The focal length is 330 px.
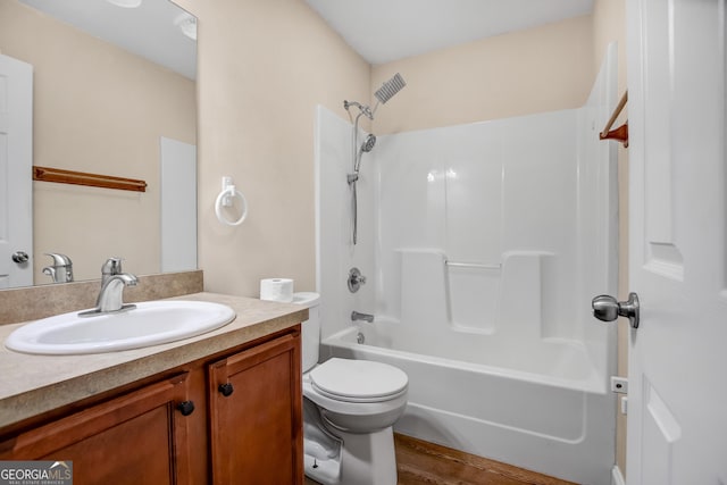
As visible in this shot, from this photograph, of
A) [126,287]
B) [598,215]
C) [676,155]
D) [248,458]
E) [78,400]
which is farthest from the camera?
[598,215]

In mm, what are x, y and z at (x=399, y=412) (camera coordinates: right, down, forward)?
(152, 725, 1415)

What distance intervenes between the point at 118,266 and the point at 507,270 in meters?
2.14

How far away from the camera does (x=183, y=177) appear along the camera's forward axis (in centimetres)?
138

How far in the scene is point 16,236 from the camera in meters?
0.95

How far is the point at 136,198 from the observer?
1.24 m

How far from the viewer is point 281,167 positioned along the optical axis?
72.2 inches

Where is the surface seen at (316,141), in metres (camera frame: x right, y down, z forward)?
(-0.30, -0.64, 2.10)

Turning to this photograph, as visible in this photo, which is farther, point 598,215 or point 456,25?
point 456,25

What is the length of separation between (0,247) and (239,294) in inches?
31.9

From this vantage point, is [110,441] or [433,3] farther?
[433,3]

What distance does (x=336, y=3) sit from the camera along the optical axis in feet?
6.69

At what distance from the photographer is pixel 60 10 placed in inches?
40.9

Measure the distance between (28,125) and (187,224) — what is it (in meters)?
0.55

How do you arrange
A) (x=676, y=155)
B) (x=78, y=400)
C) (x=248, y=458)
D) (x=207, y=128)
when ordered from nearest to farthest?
(x=676, y=155), (x=78, y=400), (x=248, y=458), (x=207, y=128)

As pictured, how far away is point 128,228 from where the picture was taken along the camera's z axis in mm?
1208

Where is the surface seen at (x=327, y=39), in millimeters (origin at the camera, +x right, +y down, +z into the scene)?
(-241, -1370, 2240)

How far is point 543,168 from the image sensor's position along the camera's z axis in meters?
2.21

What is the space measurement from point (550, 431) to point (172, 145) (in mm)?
2098

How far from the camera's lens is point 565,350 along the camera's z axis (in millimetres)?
2080

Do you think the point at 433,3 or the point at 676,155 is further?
the point at 433,3

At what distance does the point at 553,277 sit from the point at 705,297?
2010mm

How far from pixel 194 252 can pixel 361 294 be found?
1.40 m
